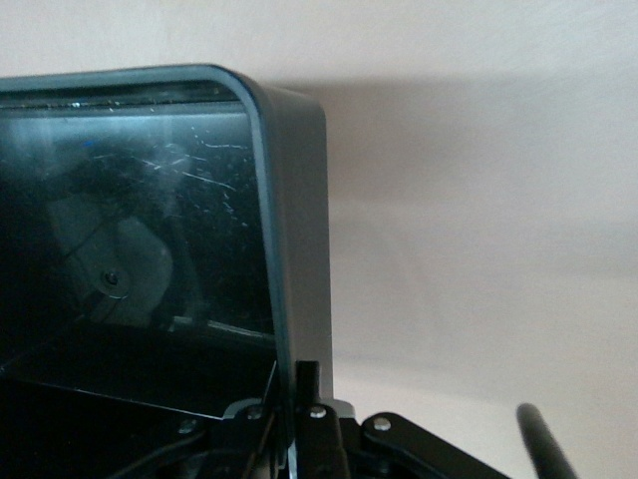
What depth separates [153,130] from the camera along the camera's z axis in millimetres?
227

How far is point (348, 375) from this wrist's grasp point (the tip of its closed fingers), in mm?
215

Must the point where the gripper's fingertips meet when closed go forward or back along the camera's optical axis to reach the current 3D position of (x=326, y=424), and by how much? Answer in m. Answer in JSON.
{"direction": "back", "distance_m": 0.053}

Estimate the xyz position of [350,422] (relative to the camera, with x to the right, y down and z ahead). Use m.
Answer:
(0.009, 0.056, 0.119)

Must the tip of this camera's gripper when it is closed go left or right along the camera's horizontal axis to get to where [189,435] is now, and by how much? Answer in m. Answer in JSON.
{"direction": "left", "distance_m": 0.025}

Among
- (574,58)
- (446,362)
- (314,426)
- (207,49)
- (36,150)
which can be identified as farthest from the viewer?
(446,362)

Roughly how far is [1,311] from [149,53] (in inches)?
9.20

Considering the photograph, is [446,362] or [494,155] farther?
[446,362]

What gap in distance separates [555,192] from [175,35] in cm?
28.6

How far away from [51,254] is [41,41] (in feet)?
0.566

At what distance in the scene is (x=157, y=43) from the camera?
284 millimetres

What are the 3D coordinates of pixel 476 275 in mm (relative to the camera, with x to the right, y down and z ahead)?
(117, 26, 291)

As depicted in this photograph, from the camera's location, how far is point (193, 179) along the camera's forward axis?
235mm

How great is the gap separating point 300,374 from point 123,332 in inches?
8.52

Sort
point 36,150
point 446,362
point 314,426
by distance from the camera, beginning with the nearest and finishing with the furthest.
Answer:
point 314,426 < point 36,150 < point 446,362

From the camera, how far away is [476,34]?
22.8 cm

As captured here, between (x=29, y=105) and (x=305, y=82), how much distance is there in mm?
161

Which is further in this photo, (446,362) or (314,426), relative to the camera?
(446,362)

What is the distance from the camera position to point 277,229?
0.114 m

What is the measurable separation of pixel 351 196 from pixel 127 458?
0.740ft

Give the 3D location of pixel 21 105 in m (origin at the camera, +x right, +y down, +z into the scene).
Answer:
(-0.151, -0.068, 0.193)

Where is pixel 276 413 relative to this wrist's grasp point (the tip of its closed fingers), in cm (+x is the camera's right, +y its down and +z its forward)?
(-0.4, -0.4, -3.9)

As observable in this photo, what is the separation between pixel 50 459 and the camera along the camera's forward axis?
0.228 m

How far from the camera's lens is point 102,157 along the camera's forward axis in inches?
9.60

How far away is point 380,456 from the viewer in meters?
0.103

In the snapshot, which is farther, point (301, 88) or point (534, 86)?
point (301, 88)

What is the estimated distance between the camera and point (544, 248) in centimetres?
26.8
